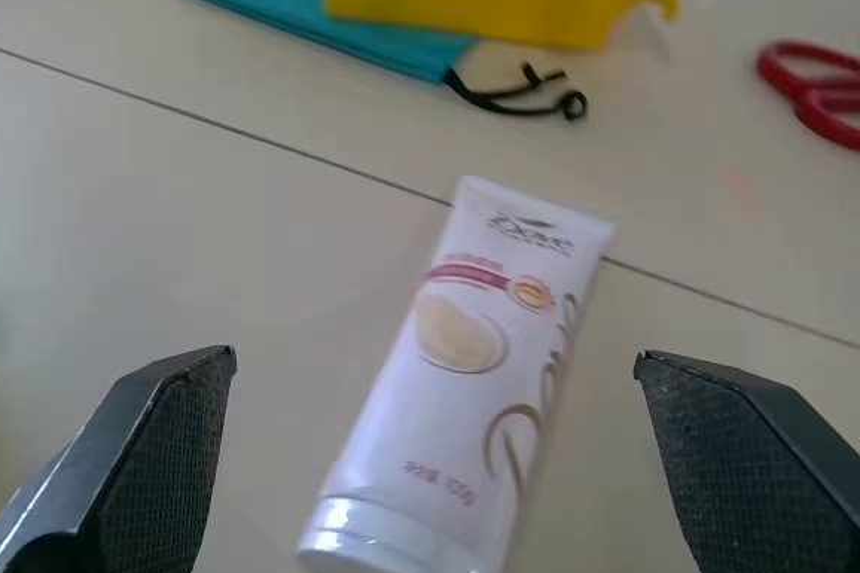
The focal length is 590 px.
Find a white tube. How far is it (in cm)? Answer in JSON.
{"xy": [408, 532], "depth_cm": 12.5}
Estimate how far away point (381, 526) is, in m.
0.125
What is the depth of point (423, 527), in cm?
12.6
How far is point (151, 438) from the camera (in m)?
0.067
